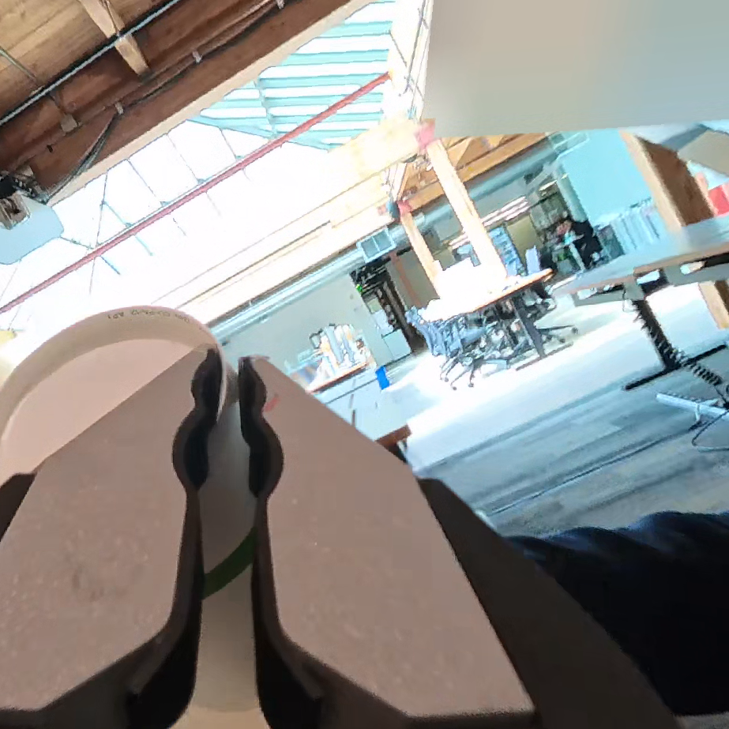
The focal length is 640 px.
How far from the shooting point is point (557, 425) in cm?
405.0

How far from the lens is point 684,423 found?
10.433 ft

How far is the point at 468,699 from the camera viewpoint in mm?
67

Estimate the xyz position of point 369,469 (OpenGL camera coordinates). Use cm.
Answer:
(0.0, -1.6, -9.8)

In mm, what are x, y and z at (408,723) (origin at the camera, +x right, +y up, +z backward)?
(4, -36, -63)

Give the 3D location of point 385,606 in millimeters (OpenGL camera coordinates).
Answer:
(2, -29, -75)

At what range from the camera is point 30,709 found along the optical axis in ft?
0.182

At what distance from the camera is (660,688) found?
35.7cm

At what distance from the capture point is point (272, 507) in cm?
8.9

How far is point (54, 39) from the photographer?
3.659 metres

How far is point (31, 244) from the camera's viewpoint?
3992 mm

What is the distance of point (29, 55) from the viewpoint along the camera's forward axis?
365.1 centimetres
